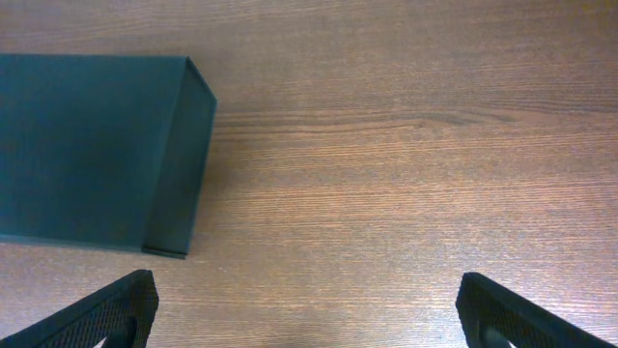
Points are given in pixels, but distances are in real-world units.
The estimated distance from point (523, 332) to point (440, 330) is 9.8 in.
Along the camera's viewing axis, point (523, 332) is 2.6 in out.
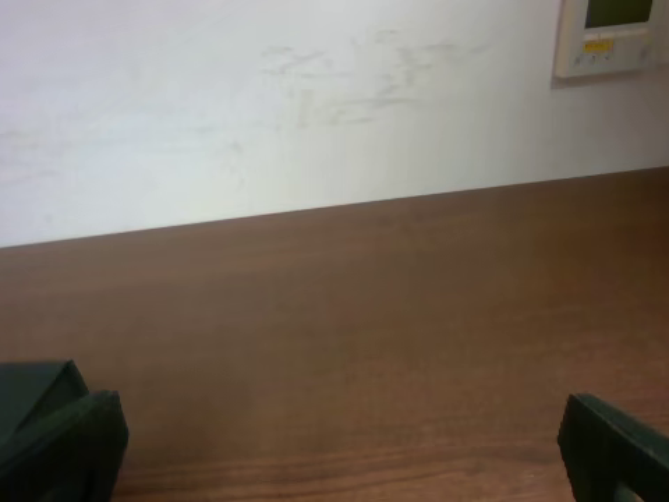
The estimated distance from point (381, 476) to point (665, 55) is 24.4 in.
Along the camera's viewing axis, point (665, 55) is 22.0 in out.
